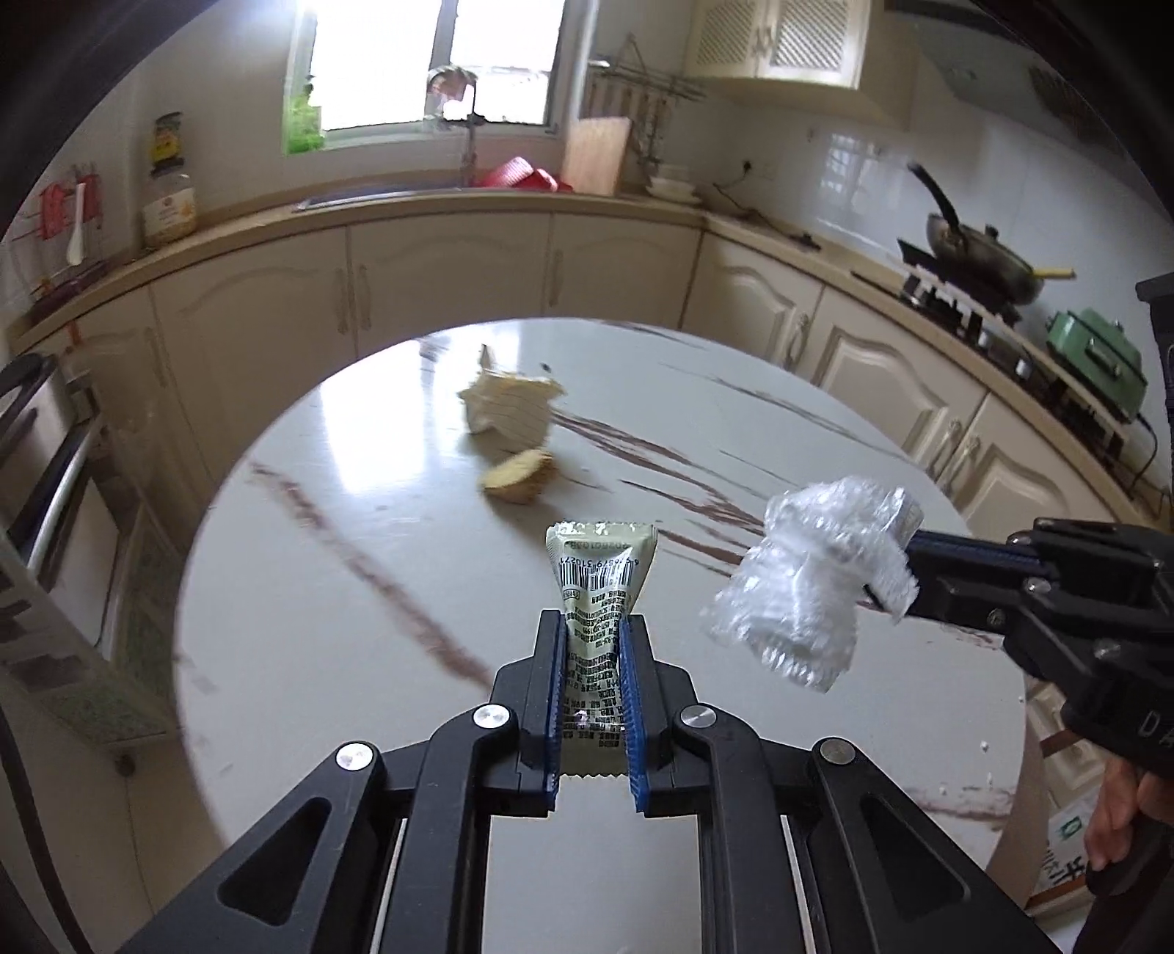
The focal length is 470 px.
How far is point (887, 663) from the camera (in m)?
0.24
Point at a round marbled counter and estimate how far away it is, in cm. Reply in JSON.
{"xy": [308, 587], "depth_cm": 22.6}
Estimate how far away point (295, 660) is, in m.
0.19
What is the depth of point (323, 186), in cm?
99.3
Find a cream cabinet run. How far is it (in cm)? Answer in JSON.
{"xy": [439, 271], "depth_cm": 86.2}
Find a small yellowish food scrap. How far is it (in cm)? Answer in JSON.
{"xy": [517, 478], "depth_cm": 29.0}
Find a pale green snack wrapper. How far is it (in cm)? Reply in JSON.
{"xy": [599, 579], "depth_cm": 12.2}
